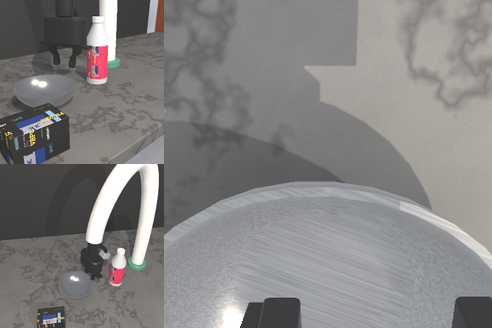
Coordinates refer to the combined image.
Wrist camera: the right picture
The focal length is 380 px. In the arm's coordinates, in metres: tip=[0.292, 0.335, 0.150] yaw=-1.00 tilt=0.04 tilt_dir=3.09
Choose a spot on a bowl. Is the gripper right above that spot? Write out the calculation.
Bowl: pixel (322, 258)
Going straight down, the gripper lands at: (361, 197)
Error right in the image ≈ -0.015 m
Error up in the image ≈ -0.040 m
Image right, in the arm's axes = (cos(yaw), sin(yaw)) = (cos(-1.00), sin(-1.00)) = (0.540, -0.841)
Image up, in the arm's axes = (-sin(yaw), cos(yaw)) = (0.841, 0.540)
Move = error right * image right + error up * image up = -0.015 * (0.540, -0.841) + (-0.040) * (0.841, 0.540) = (-0.042, -0.009) m
Goal = tip + move = (0.292, 0.335) + (-0.042, -0.009) = (0.250, 0.326) m
Distance to move = sqrt((-0.042)^2 + (-0.009)^2) = 0.043 m
Lined up (within 0.02 m)? 0.043 >= 0.02, so no
